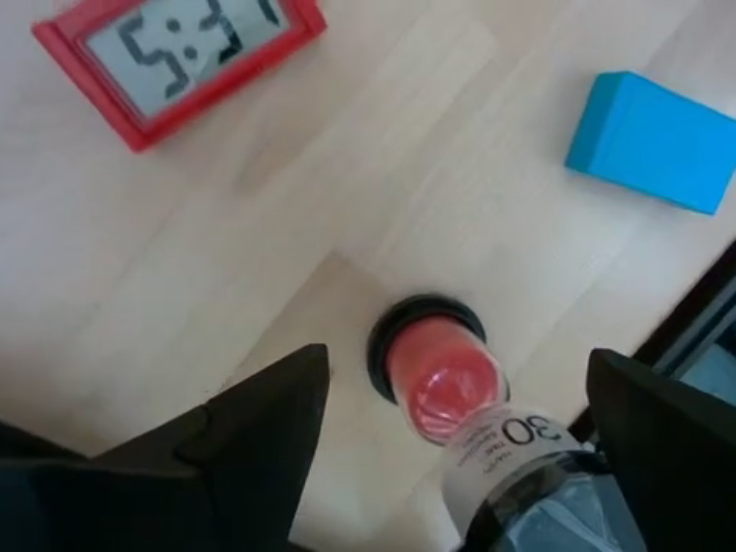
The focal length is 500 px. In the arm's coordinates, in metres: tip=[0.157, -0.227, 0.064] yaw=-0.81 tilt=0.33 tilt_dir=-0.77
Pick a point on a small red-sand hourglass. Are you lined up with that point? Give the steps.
Small red-sand hourglass: at (442, 382)
Where the gripper would land: (370, 270)
Error right in the picture ≈ 0.013 m
Error up in the picture ≈ -0.027 m
Picture right, in the arm's axes = (cos(yaw), sin(yaw)) = (cos(-0.81), sin(-0.81)) = (0.689, -0.724)
Picture up, in the arm's axes = (-sin(yaw), cos(yaw)) = (0.724, 0.689)
Move = error right · picture right + error up · picture up = 0.013 · (0.689, -0.724) + (-0.027) · (0.724, 0.689) = (-0.011, -0.028) m
Target = tip + move = (0.157, -0.227) + (-0.011, -0.028) = (0.146, -0.255) m
Distance to move = √((-0.011)² + (-0.028)²) = 0.030 m
Lined up (within 0.02 m)? 0.030 ≥ 0.02, so no
